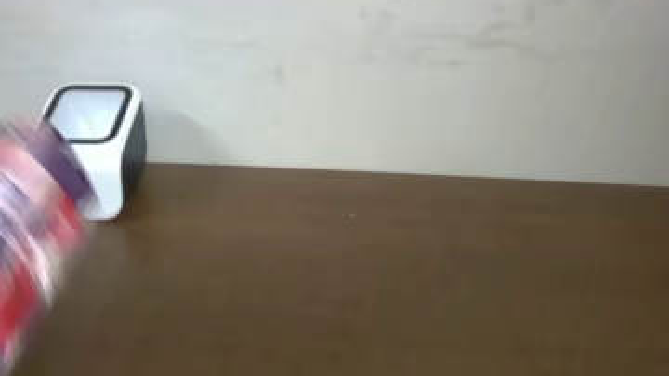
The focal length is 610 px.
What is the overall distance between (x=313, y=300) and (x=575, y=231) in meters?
0.252

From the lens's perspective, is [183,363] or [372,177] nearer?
[183,363]

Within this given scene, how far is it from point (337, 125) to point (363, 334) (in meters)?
0.283

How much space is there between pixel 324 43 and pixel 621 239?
31.8cm

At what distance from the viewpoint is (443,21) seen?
58.0 cm

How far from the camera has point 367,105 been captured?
615mm

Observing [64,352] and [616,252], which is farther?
[616,252]

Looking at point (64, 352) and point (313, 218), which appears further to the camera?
point (313, 218)

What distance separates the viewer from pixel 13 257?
0.249m

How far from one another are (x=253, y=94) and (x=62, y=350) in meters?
0.333

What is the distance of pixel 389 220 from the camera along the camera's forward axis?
0.538 metres

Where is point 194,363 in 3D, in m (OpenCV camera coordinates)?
(-0.086, 0.107, 0.356)

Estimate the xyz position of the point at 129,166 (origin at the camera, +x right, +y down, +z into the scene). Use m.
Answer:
(-0.184, -0.019, 0.531)

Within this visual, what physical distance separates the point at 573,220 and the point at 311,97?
27.2 centimetres

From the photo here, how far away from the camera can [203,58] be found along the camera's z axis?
0.601m

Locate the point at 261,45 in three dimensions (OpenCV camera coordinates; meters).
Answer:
(-0.072, -0.137, 0.594)

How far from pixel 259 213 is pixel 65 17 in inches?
10.98

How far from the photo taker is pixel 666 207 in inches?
23.05

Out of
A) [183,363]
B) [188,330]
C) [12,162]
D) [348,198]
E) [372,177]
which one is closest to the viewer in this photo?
[12,162]

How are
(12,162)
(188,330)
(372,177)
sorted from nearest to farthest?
(12,162), (188,330), (372,177)

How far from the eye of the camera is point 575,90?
0.602 metres

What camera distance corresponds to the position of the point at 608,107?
1.992ft

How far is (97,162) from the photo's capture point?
496 mm
